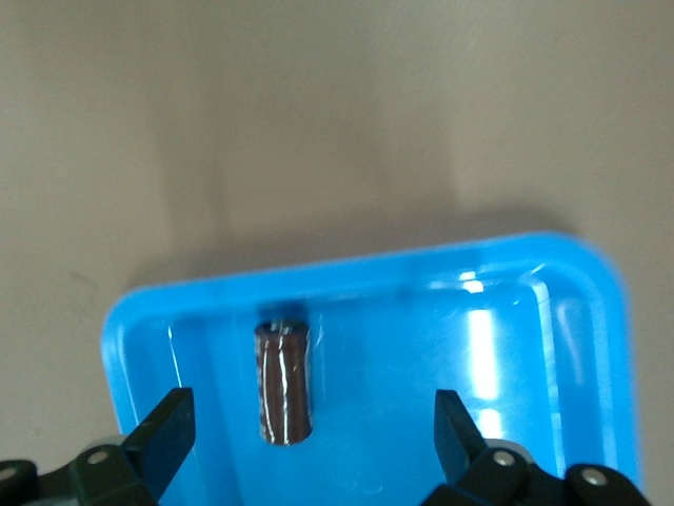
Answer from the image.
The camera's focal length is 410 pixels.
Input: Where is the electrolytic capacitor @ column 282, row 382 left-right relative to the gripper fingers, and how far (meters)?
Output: Roughly 0.019 m to the left.
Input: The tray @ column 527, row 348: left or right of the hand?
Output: I'd say right.
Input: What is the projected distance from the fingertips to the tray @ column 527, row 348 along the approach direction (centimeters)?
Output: Roughly 4.6 cm.
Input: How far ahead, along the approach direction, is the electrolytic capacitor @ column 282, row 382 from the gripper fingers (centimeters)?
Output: 4.4 cm more.
